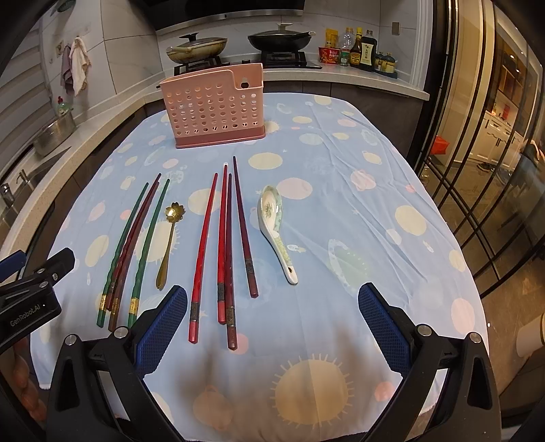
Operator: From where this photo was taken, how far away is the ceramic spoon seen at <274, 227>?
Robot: around 24.0 centimetres
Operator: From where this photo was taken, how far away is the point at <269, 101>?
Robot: around 50.2 centimetres
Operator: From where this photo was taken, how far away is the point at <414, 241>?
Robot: around 22.4 centimetres
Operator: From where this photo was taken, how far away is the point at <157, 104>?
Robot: around 68.7 centimetres
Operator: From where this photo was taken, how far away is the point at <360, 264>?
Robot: around 20.8 centimetres
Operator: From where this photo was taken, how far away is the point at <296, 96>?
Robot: around 50.7 centimetres
